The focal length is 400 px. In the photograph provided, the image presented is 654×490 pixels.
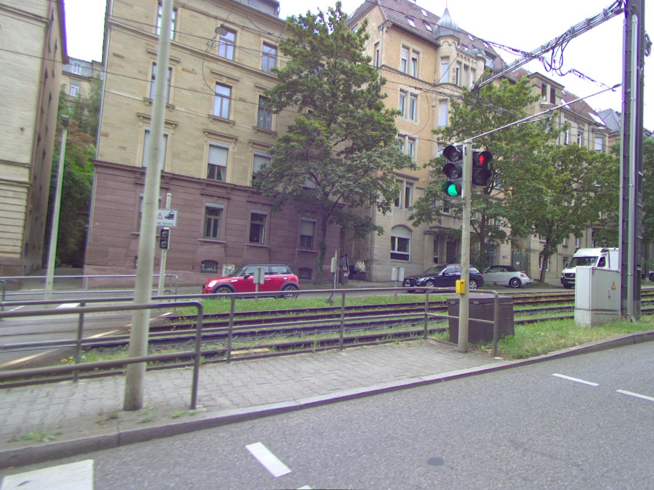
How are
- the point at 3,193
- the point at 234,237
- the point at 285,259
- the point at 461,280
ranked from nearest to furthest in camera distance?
the point at 461,280 → the point at 3,193 → the point at 234,237 → the point at 285,259

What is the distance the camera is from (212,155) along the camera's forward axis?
22888mm

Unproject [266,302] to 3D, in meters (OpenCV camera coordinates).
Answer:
(-1.89, 1.73, 12.50)

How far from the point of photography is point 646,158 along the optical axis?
1354 inches

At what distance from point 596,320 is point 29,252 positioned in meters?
26.9

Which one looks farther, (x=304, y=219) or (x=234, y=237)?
(x=304, y=219)

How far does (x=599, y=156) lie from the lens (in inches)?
1088

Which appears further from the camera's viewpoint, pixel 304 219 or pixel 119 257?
pixel 304 219

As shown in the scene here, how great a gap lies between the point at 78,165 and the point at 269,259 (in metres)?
23.8

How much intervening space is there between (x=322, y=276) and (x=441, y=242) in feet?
36.4

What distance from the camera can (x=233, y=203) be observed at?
2322 centimetres

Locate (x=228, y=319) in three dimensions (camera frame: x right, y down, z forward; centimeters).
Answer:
(-229, 168, 929)

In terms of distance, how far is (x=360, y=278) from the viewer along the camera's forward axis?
28550 mm

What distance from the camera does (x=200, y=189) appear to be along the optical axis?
2215 cm

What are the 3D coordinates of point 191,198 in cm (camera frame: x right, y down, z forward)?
(-743, -247, 2203)

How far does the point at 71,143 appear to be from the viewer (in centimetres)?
3459

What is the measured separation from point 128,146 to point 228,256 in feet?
24.6

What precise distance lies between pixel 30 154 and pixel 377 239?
67.6 ft

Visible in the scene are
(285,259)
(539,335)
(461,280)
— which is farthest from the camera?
(285,259)

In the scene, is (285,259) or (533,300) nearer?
(533,300)

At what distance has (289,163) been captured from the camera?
18.6 m

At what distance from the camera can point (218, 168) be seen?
28.0 metres

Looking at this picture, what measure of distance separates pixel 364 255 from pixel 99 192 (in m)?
17.2
